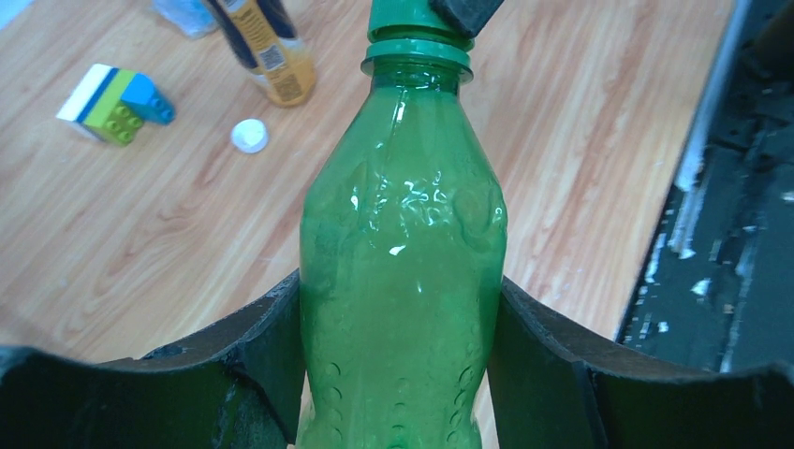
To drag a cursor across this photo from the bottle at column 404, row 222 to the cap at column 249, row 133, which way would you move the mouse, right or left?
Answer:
left
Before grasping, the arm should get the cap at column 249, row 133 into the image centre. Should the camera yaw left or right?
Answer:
left
